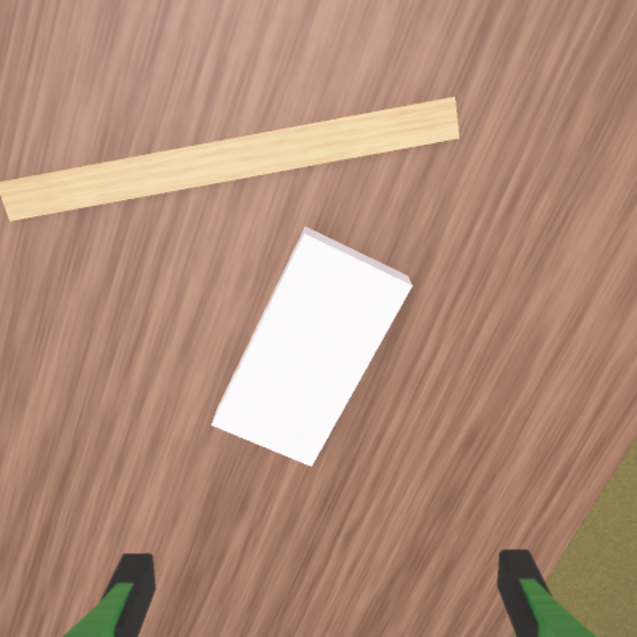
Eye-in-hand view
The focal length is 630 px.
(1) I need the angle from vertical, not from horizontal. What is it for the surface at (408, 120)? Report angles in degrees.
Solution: ~90 degrees
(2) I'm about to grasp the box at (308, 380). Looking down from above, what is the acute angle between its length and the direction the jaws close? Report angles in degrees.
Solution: ~64 degrees
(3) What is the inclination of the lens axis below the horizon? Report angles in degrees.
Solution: ~70 degrees
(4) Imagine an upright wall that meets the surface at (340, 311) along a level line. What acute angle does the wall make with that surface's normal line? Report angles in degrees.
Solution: ~0 degrees
